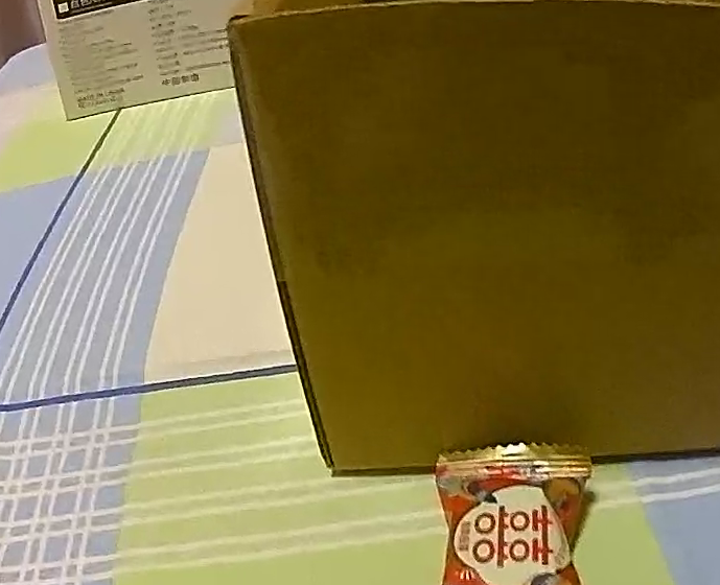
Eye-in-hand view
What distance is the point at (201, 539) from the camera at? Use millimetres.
~206 millimetres
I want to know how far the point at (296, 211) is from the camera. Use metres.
~0.163 metres
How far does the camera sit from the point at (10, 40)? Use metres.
~1.385 metres
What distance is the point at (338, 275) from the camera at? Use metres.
~0.173 metres
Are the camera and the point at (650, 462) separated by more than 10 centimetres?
Yes
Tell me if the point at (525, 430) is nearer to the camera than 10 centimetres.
No
